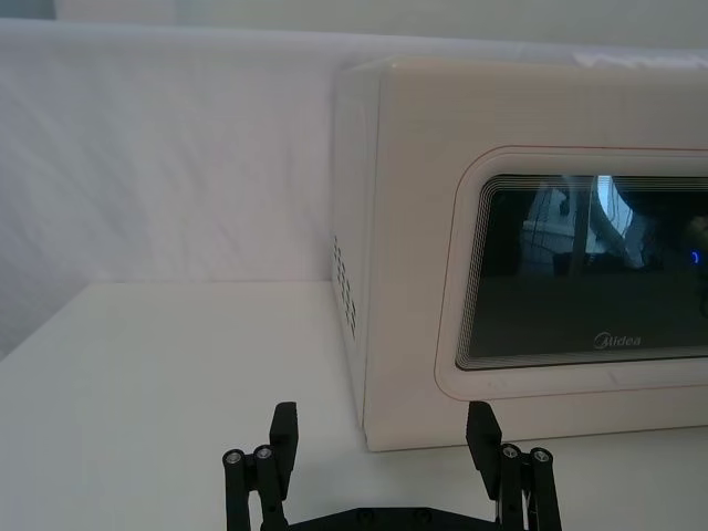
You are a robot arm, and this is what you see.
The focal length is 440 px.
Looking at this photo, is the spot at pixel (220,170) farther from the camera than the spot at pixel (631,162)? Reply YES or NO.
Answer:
YES
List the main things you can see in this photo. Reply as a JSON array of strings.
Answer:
["microwave", "white table", "white cloth backdrop", "black gripper"]
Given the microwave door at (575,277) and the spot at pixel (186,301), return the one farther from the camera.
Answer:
The spot at pixel (186,301)
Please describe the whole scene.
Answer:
A pale Midea microwave with a dark, reflective window sits on the right side of a white surface, with white cloth hanging behind it. The two black fingers of a gripper reach in from the bottom of the view. The surface to the left of the microwave is empty.
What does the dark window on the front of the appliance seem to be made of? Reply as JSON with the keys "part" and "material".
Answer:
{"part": "dark window", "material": "glass or clear plastic"}
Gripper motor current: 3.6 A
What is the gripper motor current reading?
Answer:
3.6 A
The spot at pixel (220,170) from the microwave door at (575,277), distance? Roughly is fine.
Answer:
0.40m
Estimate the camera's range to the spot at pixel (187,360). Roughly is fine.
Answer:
0.42m
